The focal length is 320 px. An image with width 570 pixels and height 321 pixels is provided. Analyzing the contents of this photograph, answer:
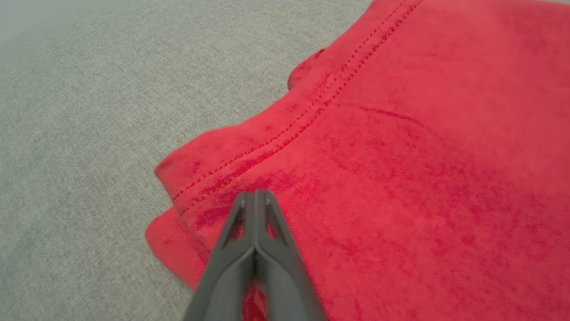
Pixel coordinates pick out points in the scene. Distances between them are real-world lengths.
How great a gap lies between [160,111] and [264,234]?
14.7cm

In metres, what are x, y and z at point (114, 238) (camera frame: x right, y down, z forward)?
(-0.083, 0.038, 0.144)

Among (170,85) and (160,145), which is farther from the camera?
(170,85)

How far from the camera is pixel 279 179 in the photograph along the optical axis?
11.2 centimetres

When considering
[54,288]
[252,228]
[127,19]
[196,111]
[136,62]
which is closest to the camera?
[252,228]

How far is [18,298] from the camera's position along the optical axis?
0.132m

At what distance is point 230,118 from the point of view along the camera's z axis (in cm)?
18.5

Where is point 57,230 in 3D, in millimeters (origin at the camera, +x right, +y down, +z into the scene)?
(-120, 37, 151)

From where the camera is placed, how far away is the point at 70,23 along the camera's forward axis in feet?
1.014

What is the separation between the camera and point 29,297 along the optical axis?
0.132m

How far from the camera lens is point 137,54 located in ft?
0.811

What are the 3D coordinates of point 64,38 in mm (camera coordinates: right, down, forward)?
(-215, -120, 284)

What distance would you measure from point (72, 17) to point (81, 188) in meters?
0.264

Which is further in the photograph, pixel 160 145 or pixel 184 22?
pixel 184 22

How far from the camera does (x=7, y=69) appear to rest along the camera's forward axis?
0.259 metres

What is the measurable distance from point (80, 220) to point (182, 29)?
186mm

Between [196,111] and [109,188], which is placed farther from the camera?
[196,111]

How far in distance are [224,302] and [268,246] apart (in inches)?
0.71

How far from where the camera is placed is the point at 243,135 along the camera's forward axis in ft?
0.388

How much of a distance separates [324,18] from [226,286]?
24.5cm

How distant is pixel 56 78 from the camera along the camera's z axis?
0.238 metres

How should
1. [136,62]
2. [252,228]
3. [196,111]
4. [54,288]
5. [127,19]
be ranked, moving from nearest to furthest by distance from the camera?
[252,228] → [54,288] → [196,111] → [136,62] → [127,19]
